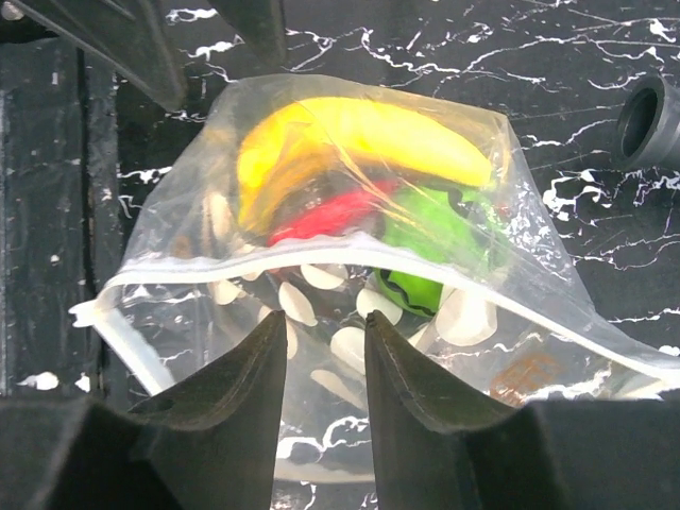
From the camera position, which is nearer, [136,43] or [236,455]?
[236,455]

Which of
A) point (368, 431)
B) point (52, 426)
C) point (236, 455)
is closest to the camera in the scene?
point (52, 426)

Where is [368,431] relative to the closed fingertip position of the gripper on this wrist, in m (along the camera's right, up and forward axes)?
(0.024, -0.098, 0.158)

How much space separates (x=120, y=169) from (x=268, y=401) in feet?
1.037

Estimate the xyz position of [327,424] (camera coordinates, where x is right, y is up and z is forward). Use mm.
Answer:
(-8, -114, 309)

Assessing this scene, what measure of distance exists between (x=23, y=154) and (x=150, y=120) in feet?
0.351

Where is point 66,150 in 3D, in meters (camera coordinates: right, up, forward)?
(-0.217, 0.083, 0.359)

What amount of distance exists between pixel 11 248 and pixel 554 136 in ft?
1.360

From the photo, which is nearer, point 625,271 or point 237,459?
point 237,459

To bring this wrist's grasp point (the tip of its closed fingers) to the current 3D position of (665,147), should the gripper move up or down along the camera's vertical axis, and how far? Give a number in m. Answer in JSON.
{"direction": "up", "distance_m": 0.080}

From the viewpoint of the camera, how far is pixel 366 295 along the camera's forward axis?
0.932 ft

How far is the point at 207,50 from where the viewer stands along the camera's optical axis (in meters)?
0.362

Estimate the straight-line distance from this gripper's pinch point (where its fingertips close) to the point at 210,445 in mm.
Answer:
98

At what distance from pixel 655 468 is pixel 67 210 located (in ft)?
1.306

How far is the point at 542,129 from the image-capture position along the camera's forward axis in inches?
13.10

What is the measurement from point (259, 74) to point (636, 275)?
305 millimetres

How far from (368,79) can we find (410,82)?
32mm

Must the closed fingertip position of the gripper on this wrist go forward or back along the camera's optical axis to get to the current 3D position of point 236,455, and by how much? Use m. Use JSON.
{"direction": "back", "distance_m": 0.084}

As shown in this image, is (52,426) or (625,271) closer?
(52,426)

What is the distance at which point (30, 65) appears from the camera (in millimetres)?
372

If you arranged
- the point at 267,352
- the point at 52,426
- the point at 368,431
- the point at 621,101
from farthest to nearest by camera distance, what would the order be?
the point at 621,101, the point at 368,431, the point at 267,352, the point at 52,426

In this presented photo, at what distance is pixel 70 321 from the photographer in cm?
33.7

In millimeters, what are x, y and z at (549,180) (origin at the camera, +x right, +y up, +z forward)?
(147, 53, 326)

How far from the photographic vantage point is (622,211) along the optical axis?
1.048 ft

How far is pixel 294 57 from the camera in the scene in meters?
0.355

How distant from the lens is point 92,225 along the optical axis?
1.140ft

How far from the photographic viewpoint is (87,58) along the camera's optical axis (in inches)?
14.65
